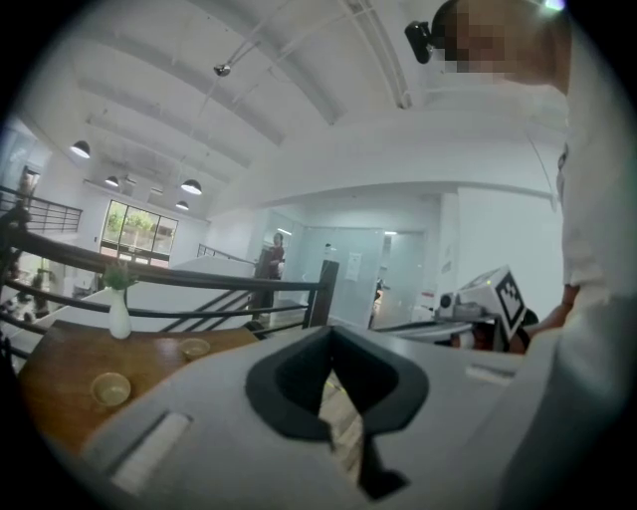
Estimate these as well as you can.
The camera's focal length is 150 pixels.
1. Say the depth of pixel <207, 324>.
Roughly 178cm.
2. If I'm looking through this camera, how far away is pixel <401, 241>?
Estimated at 342cm.
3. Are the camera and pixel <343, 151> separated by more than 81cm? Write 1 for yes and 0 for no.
1
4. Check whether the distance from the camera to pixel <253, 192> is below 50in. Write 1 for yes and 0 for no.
0
